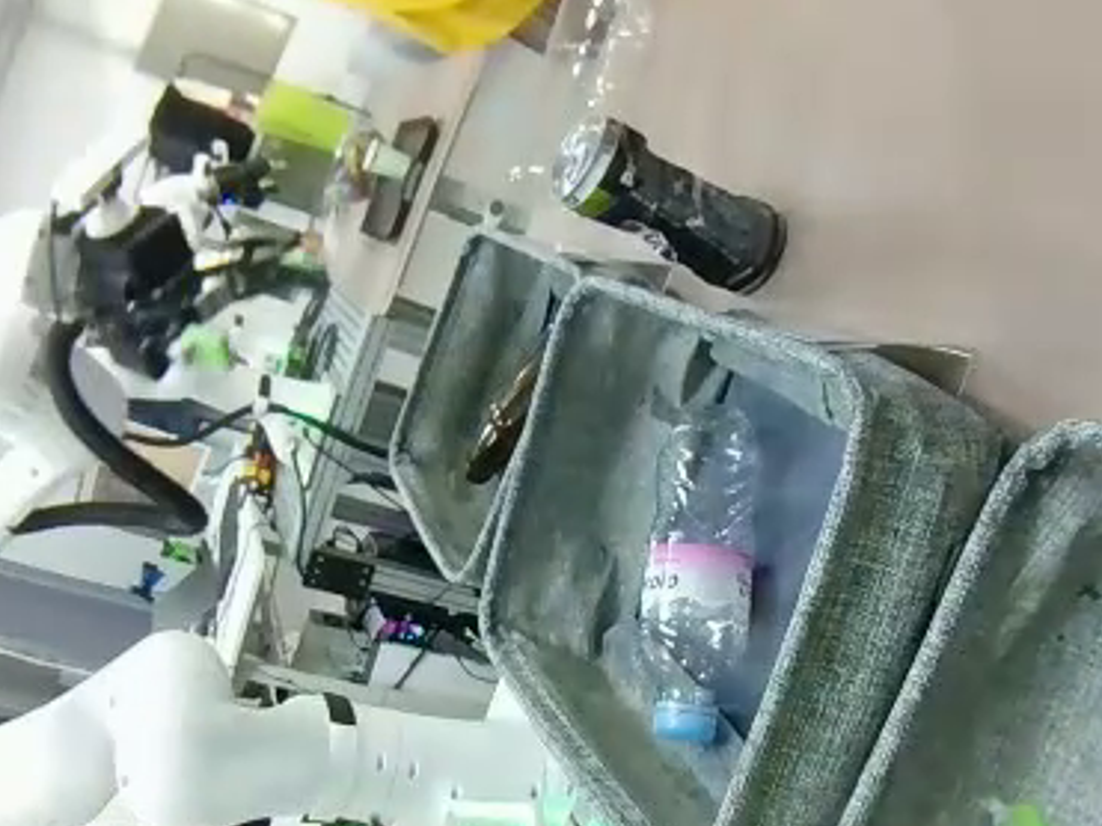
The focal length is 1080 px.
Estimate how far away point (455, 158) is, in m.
2.15
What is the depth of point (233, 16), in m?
5.02
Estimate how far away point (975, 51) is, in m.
0.49
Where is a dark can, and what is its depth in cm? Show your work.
Pixel: (720, 233)
Endpoints: (563, 148), (776, 261)
Apparent span = √((776 - 563)² + (261 - 148)²) = 241 px
True span ≈ 13.9 cm
Depth = focal length × true span / apparent span = 1080 × 13.9 / 241 = 62.3 cm
